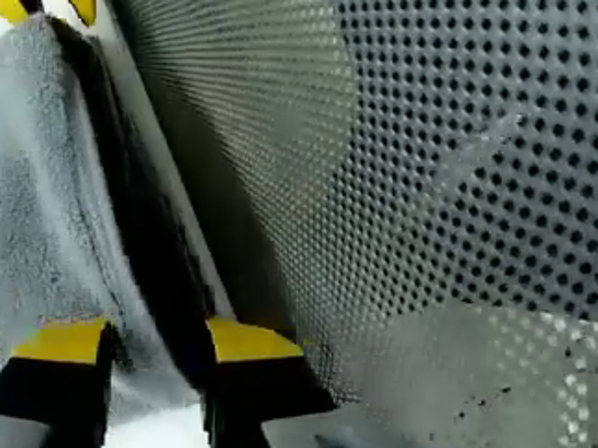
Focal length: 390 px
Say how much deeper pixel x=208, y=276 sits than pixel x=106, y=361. roughly 5.9 cm
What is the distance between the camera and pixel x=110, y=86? roughly 15.6 cm
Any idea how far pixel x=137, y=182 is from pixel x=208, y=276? roughly 4.9 cm
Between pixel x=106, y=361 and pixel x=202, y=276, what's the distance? roughly 6.2 cm
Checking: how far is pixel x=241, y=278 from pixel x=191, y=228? roughly 2.9 cm
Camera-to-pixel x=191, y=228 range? roughly 15.2 cm
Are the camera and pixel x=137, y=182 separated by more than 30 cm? nope
